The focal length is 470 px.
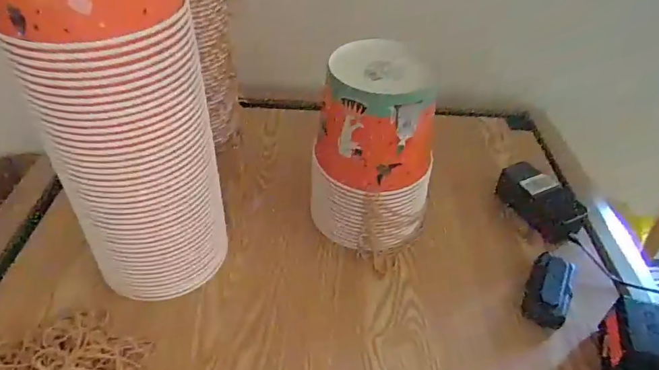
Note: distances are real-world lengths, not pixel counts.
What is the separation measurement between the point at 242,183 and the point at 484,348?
0.432m

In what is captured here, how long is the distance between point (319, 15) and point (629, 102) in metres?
0.807

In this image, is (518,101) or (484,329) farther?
(518,101)

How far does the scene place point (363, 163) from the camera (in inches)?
21.94

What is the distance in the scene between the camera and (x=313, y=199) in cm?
68.9

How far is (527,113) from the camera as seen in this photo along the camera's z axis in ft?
2.886

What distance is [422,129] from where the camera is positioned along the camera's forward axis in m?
0.571

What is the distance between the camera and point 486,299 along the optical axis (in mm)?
631

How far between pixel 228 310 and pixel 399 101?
0.327 metres

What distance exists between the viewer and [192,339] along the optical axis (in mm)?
546

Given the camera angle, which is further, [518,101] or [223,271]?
[518,101]

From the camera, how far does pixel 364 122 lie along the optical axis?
0.535 meters

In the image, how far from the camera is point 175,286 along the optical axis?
0.576 meters

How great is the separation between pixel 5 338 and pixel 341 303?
385 millimetres

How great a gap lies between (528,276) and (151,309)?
49.0 centimetres

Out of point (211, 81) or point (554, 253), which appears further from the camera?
point (211, 81)

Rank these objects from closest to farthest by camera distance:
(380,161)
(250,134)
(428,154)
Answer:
(380,161)
(428,154)
(250,134)

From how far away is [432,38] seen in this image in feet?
3.341

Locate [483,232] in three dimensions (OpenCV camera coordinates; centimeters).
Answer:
(24.6, 7.6, 74.7)

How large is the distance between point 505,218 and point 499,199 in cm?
4.9

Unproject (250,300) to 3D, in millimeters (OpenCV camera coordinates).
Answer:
(-99, 146, 592)

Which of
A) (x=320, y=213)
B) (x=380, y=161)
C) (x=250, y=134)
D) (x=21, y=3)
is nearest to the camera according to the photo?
(x=21, y=3)

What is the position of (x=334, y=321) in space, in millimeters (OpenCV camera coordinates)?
(6, 166, 569)
